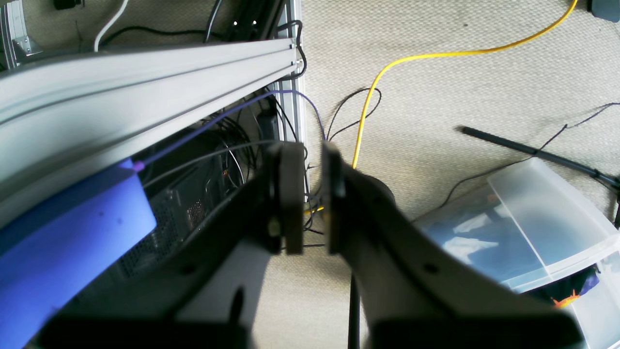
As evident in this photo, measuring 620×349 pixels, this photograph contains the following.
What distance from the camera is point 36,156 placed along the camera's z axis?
0.121m

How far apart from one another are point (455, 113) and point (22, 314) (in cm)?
69.2

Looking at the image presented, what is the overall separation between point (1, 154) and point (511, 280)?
2.030 feet

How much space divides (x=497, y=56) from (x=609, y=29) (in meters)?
0.192

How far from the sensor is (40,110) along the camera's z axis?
11.9cm

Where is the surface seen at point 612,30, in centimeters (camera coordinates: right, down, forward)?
(56.6, -27.1, 48.2)

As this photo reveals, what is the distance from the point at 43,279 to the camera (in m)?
0.116

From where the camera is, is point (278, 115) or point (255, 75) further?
point (278, 115)

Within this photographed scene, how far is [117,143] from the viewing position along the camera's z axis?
159mm

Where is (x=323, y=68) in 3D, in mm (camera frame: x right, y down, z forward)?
(29, -237, 592)

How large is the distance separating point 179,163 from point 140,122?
1.339 ft

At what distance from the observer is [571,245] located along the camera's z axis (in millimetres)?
430

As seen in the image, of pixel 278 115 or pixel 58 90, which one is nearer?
pixel 58 90

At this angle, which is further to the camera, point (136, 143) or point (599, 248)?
point (599, 248)

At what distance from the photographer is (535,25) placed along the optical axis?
1.636 feet

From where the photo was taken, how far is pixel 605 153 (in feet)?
1.933

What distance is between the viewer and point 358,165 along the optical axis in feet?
2.280

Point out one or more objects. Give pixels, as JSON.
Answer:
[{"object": "yellow cable", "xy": [387, 68]}]
